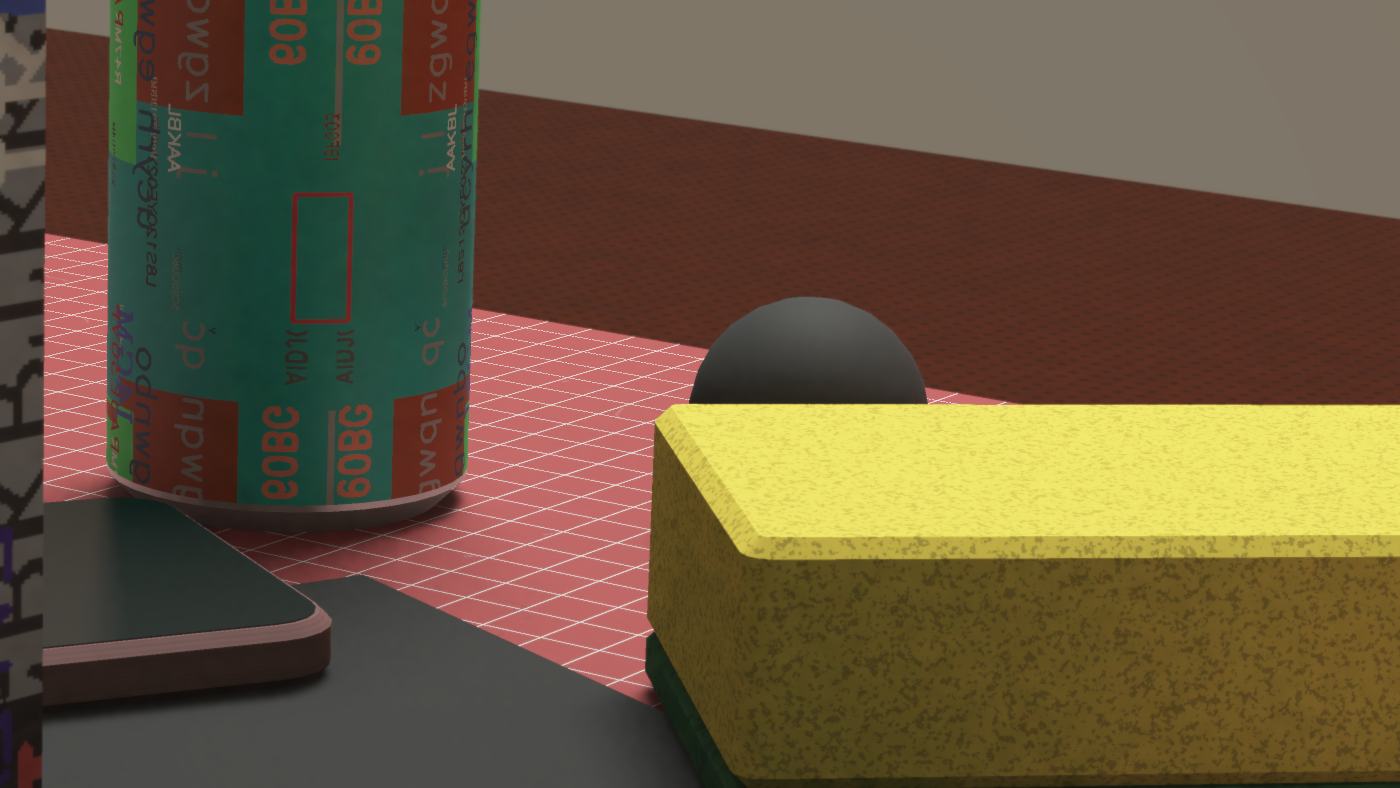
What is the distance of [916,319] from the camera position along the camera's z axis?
4.383m

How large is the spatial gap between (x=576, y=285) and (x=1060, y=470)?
400.5cm

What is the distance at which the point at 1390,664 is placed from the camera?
1.526ft

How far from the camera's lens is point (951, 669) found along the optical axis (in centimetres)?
45.6

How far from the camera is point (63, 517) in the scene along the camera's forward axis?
0.552m

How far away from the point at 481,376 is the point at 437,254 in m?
0.105

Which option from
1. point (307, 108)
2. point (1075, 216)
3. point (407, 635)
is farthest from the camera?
point (1075, 216)

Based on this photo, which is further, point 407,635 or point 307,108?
point 307,108

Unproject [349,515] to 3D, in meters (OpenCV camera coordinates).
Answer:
(-0.050, 0.017, 0.585)

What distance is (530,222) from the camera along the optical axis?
15.868 ft

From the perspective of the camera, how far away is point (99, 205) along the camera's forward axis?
4830 millimetres

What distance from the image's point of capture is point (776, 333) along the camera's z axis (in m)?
0.581

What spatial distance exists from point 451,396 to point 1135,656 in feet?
0.530

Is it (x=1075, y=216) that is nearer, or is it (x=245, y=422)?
(x=245, y=422)

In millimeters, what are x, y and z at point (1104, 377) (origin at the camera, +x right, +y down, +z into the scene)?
(409, -17, 4143)

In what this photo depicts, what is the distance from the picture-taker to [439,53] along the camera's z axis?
0.578 m

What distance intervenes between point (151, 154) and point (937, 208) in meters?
4.480

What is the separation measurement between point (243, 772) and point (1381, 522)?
0.134 meters

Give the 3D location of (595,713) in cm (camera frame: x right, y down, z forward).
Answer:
(-1.3, 3.9, 50.4)

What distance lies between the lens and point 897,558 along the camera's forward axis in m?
0.452

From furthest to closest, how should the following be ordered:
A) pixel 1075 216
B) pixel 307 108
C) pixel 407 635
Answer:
1. pixel 1075 216
2. pixel 307 108
3. pixel 407 635

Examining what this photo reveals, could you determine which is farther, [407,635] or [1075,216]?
[1075,216]
